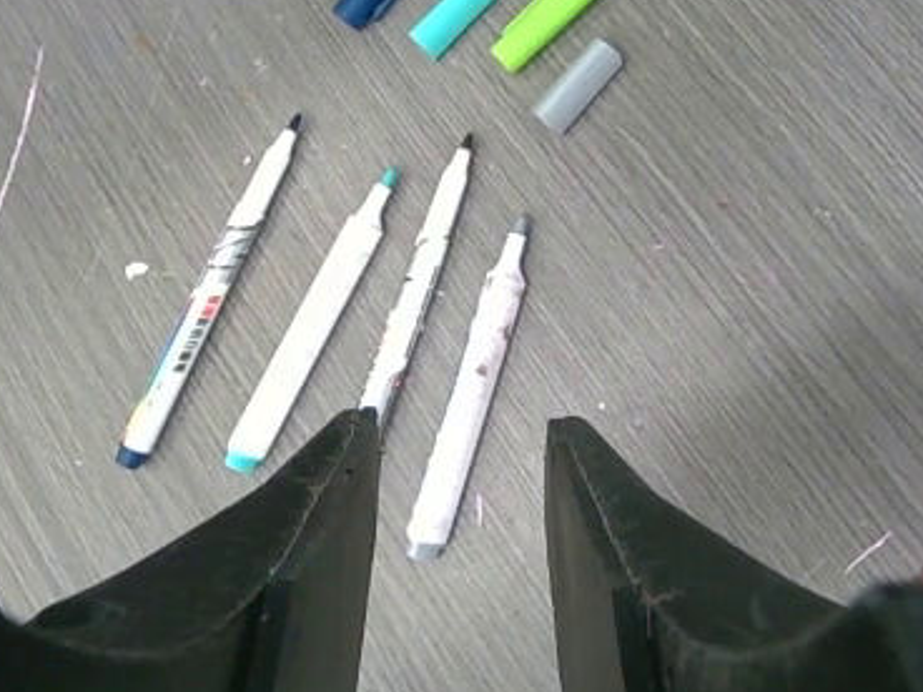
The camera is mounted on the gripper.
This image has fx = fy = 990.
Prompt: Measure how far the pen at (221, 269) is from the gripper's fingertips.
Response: Approximately 20.4cm

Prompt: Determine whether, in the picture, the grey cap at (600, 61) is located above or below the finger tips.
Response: Above

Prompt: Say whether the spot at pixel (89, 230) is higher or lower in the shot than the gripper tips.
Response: Higher

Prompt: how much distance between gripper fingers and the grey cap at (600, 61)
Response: Approximately 18.4cm

